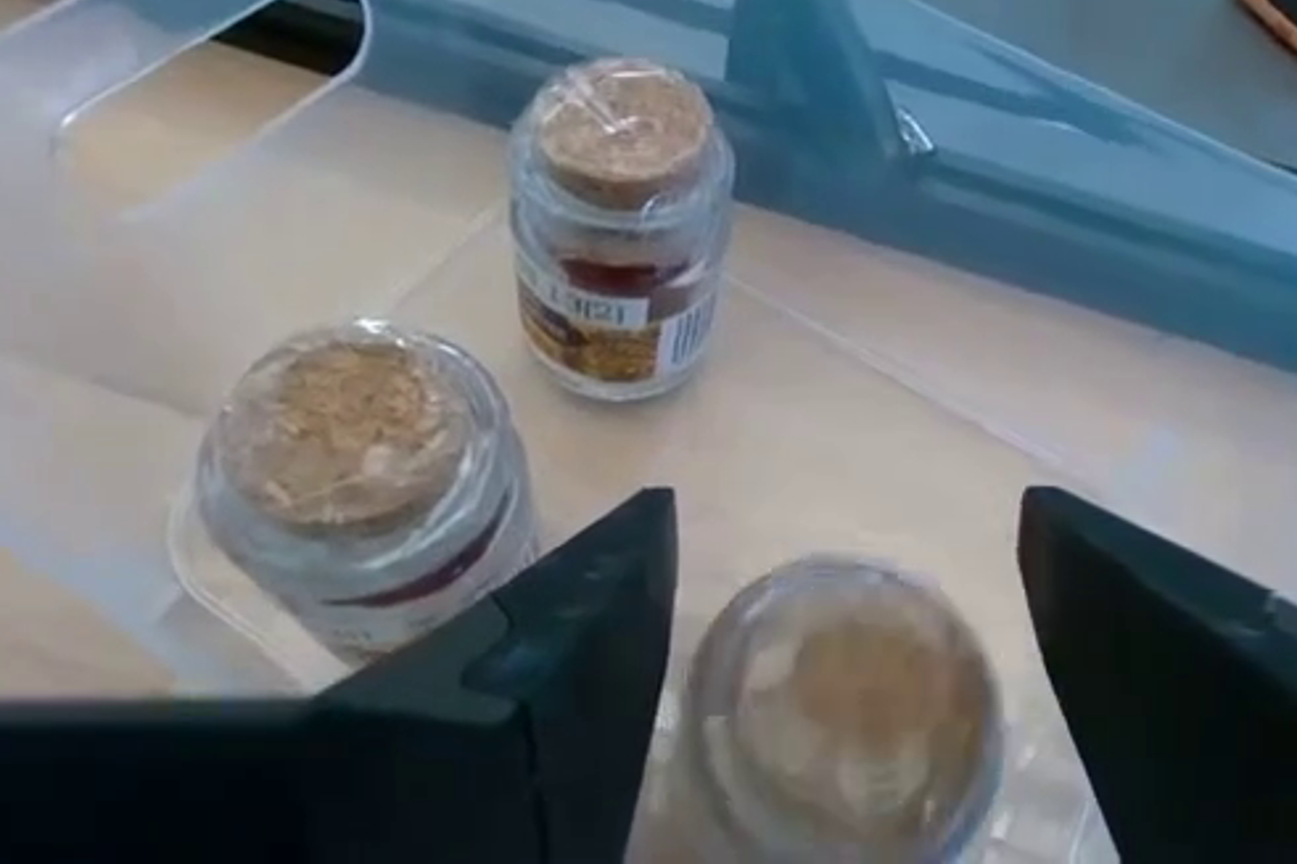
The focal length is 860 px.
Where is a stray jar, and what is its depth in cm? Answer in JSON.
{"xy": [622, 162], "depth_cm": 13.5}
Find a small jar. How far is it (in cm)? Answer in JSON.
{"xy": [838, 727], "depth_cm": 9.3}
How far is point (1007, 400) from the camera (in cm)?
19.9
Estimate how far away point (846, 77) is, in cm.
20.0
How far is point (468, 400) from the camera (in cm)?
11.2
